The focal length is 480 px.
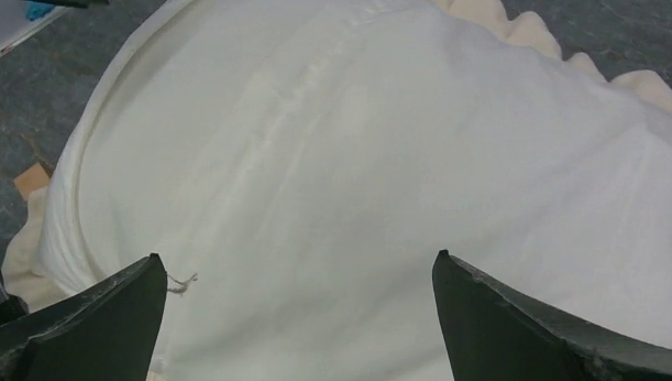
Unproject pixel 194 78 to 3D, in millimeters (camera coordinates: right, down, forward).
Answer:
(-77, -60, 255)

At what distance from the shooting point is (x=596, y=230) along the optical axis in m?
0.210

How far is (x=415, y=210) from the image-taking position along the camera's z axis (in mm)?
215

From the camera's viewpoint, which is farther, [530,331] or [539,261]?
[539,261]

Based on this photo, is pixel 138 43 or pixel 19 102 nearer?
pixel 138 43

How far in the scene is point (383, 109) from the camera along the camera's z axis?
228 mm

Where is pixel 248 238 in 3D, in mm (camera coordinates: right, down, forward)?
(-42, 23, 222)

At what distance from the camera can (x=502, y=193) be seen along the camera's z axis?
0.697 feet

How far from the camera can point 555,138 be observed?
0.223m

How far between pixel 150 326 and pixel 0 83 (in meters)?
0.535

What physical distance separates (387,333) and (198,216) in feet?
0.344

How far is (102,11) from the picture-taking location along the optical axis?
552 millimetres

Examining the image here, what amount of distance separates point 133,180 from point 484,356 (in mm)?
205

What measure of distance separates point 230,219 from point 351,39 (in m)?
0.111

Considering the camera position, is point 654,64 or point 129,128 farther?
point 654,64

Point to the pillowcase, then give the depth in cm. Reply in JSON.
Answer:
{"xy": [368, 144], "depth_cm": 22.2}

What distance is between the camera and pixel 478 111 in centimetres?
23.1

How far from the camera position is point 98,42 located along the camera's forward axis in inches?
21.02
